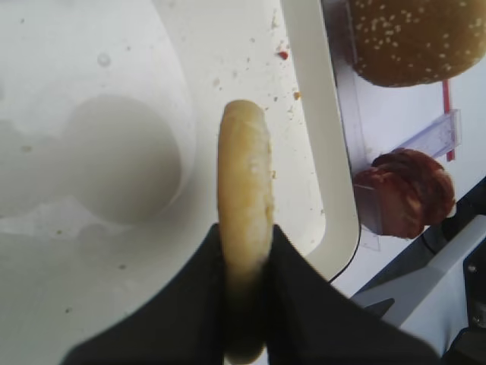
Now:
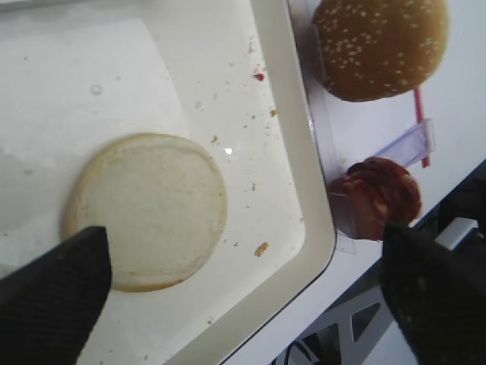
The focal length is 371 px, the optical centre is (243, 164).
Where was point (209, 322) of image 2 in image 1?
hidden
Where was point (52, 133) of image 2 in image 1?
[55, 106]
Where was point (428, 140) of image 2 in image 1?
[455, 132]
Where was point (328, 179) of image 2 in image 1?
[354, 170]
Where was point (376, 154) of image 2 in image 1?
[402, 145]
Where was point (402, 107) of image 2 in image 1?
[430, 96]
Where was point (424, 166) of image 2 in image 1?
[448, 159]
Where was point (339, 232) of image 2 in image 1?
[362, 227]
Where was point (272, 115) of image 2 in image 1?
[295, 98]
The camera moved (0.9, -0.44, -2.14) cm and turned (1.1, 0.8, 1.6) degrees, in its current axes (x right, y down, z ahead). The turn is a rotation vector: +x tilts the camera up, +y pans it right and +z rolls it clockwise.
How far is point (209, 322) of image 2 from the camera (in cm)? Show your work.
Match in image 1: hidden, so can't triangulate
Depth ≈ 25.9 cm
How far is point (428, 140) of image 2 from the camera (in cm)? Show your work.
Match in image 1: (455, 132)
Lens distortion: small
With the camera's turn undone = (455, 132) rotated by (-1.1, -0.8, -1.6) degrees = (447, 134)
Shift in x = 447 − 428 = 19 px
Pixels from centre = 447 − 243 = 204 px
Depth = (focal length × move right − pixels from centre × move ahead) / shift = (371 × 0.9 − 204 × (-2.14)) / 19 = (333.9 − (-436.56)) / 19 = 770.46 / 19 = 40.6 cm
